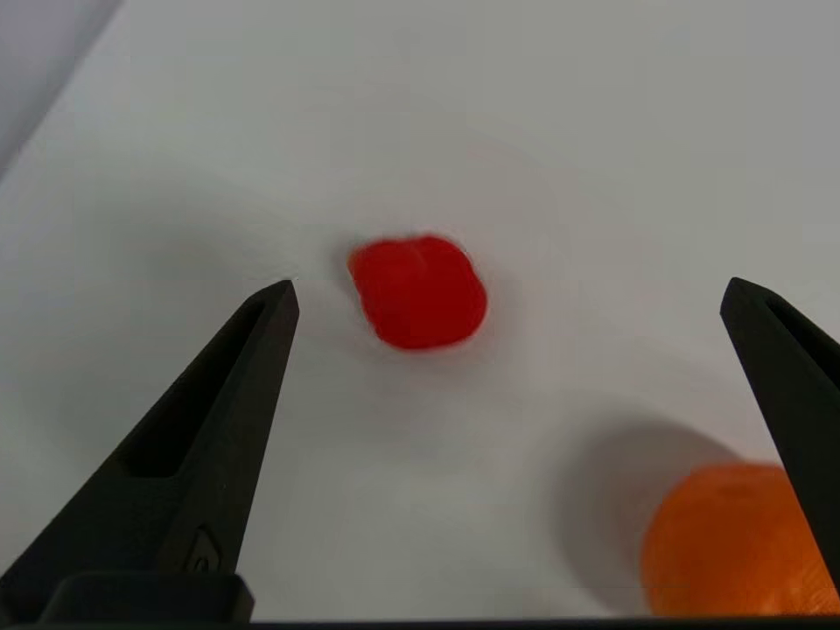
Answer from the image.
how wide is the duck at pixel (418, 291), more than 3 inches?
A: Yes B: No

B

